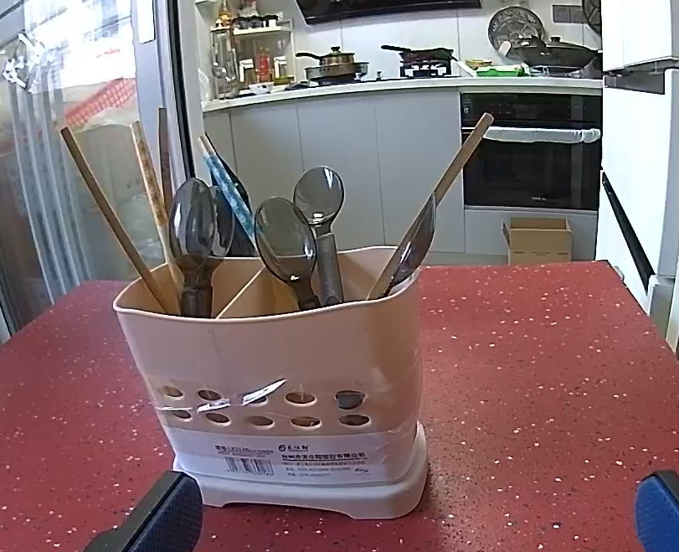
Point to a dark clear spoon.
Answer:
[197,235]

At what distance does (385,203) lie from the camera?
210.2cm

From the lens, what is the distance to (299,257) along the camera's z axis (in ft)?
0.952

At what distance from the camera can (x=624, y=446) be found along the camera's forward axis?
280 millimetres

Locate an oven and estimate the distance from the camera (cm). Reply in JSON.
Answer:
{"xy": [532, 152], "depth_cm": 179.1}

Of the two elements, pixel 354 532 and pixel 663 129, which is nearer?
pixel 354 532

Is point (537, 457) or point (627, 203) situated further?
point (627, 203)

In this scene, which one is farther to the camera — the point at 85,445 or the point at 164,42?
the point at 164,42

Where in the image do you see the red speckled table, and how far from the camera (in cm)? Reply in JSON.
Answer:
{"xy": [515, 428], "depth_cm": 32.0}

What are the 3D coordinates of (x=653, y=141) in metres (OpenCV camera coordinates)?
(0.417, -0.197, 0.594)

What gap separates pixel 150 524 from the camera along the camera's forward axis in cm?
8.5

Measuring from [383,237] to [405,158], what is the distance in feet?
1.156

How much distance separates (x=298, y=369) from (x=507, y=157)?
179.3 centimetres

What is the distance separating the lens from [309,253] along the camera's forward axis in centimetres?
29.1

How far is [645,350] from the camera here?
379 millimetres

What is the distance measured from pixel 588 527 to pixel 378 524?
0.381ft

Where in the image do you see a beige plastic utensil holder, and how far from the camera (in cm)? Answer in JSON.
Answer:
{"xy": [280, 369], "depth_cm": 23.5}

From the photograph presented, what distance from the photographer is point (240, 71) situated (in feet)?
8.061

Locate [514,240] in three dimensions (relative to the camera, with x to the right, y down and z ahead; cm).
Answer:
(61.9, -13.3, 176.8)

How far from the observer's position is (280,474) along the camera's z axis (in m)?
0.266

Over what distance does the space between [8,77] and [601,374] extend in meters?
1.038
